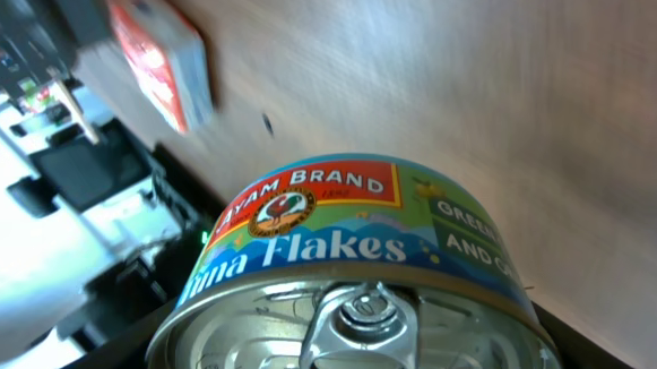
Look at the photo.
Question: What planar nudge makes the fingers point straight at the metal can (inches)? Digits only. Positive means right and down.
Answer: [+0.0, -1.4]

